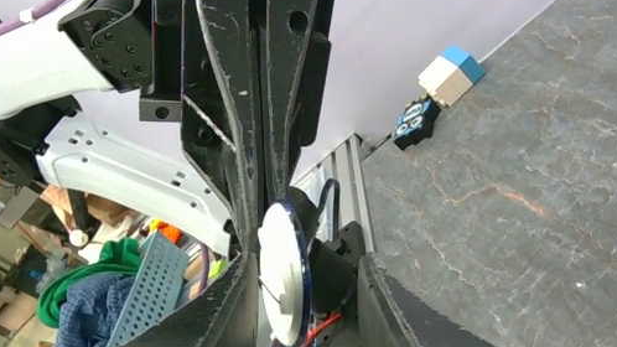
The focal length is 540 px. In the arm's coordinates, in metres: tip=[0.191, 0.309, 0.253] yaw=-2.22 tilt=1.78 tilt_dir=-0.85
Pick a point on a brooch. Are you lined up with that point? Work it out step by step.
Brooch: at (283, 274)
Where the gripper would land if it went straight down: (307, 261)
Offset right in the image ~ -0.009 m
Offset up in the image ~ 0.001 m
Image right, in the arm's axes = (cos(yaw), sin(yaw)) = (cos(-2.22), sin(-2.22)) = (-0.605, -0.797)
Image up, in the arm's axes = (-sin(yaw), cos(yaw)) = (0.797, -0.605)
Move = offset right * image right + offset up * image up = -0.009 * (-0.605, -0.797) + 0.001 * (0.797, -0.605) = (0.006, 0.007) m
New position = tip + move = (0.191, 0.309) + (0.006, 0.007) = (0.197, 0.316) m
Distance to move = sqrt(0.006**2 + 0.007**2) = 0.009 m
Lined up (within 0.02 m)? 0.009 < 0.02, so yes
